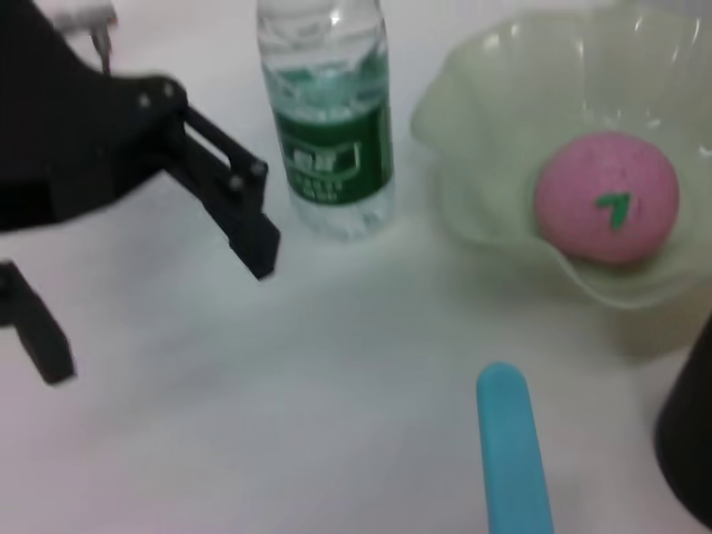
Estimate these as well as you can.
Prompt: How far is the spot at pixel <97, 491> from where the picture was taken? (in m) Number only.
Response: 0.294

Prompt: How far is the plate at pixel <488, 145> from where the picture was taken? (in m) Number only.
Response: 0.391

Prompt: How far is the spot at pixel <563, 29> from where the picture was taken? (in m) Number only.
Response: 0.403

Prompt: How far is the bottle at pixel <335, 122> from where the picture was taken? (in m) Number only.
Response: 0.313

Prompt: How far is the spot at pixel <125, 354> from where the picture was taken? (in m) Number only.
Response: 0.339

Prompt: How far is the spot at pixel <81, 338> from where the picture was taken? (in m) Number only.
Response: 0.348

